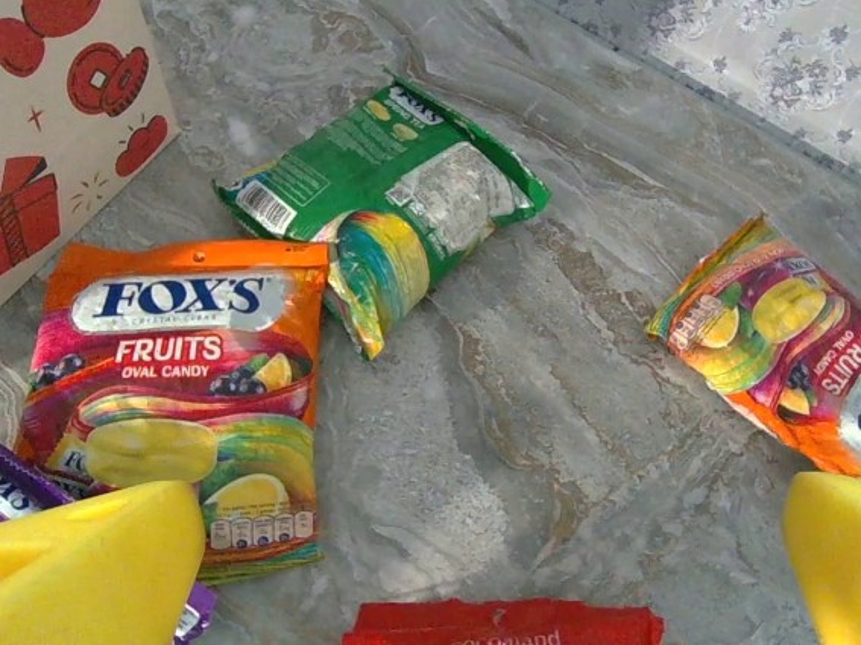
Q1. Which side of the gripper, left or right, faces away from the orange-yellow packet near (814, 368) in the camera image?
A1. left

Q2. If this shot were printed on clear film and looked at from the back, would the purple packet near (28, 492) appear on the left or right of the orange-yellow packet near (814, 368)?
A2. right

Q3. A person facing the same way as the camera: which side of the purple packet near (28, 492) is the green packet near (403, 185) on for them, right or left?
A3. right

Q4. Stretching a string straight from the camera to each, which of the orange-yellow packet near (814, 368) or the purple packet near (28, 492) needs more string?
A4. the orange-yellow packet

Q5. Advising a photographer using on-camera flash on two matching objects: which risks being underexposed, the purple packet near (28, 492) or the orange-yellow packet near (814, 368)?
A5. the orange-yellow packet

